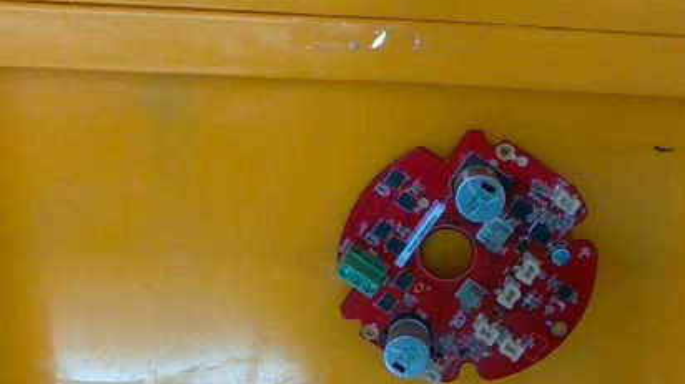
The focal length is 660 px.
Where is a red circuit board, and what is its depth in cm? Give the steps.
Location: (511, 323)
Edges: (365, 189), (570, 331)
Span in the image = √((570 − 365)² + (331 − 189)²) = 249 px
Physical span ≈ 9.1 cm
Distance from the camera = focal length × physical span ÷ span in the image = 660 × 9.1 ÷ 249 = 24.1 cm
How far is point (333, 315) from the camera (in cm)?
24.9
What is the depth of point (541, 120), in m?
0.230
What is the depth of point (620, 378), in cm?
26.5
